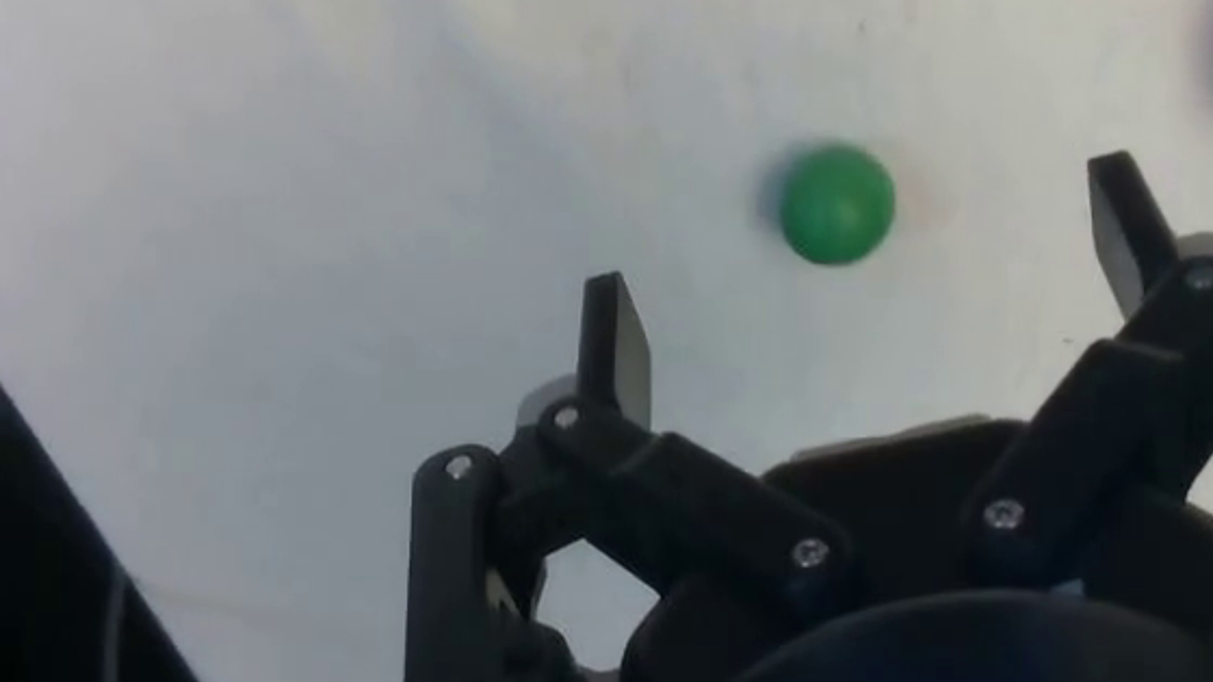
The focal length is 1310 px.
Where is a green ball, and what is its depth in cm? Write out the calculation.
Pixel: (839, 195)
Edge pixels: (837, 146), (837, 263)
Apparent span = 263 − 146 = 117 px
True span ≈ 4.0 cm
Distance from the camera = focal length × true span ÷ apparent span = 1310 × 4.0 ÷ 117 = 44.8 cm
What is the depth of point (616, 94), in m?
0.469
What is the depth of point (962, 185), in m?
0.488
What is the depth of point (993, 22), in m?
0.447
